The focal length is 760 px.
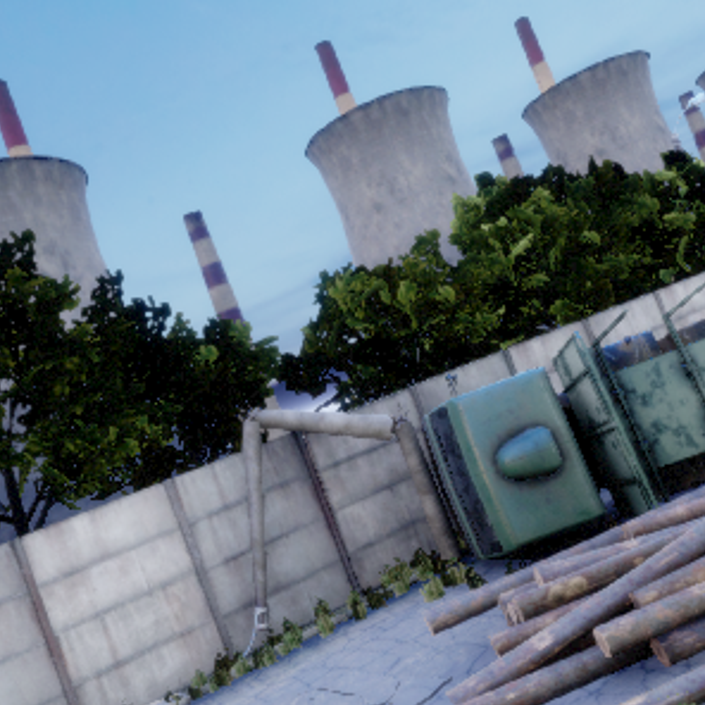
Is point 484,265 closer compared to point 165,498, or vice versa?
point 165,498

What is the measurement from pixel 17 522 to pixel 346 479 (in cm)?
753

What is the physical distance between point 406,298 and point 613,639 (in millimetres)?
12243

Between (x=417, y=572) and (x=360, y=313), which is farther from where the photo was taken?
(x=360, y=313)

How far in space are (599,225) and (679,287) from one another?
239 inches

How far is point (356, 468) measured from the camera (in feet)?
53.5

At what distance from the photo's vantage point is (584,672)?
8607 mm

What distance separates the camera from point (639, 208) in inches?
1029

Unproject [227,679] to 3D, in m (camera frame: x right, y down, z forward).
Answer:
(-2.25, 5.84, 13.35)

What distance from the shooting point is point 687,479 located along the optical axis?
1503 centimetres

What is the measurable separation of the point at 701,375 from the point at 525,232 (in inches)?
332

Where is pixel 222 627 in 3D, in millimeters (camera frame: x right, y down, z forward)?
(-2532, 5334, 14518)

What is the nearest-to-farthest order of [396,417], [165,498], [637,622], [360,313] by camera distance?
[637,622]
[165,498]
[396,417]
[360,313]

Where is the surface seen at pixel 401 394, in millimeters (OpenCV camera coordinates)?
(1053, 970, 17117)

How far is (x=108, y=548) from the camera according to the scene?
14032 millimetres

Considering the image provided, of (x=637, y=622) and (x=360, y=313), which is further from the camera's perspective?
(x=360, y=313)

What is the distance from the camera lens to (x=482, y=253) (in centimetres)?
2266

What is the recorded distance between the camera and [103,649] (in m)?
13.6

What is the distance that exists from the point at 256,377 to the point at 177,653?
10.8 m

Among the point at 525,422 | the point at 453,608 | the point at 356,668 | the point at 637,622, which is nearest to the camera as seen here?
the point at 637,622

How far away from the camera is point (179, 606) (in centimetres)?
1432

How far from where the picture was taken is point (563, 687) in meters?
8.56

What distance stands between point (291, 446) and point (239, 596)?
3180 mm
